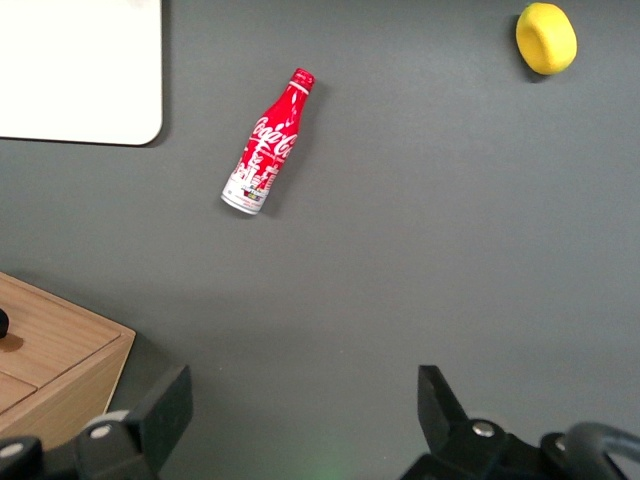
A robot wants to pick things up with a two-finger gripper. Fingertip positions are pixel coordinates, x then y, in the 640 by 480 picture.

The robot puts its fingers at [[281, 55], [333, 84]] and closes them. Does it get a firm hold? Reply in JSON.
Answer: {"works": false, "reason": "slips"}

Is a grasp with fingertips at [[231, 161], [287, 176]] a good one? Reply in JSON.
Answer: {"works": true}

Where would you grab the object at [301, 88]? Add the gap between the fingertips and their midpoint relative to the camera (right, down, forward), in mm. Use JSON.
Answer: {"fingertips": [[248, 128], [298, 155]], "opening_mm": 72, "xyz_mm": [-65, -126, 491]}

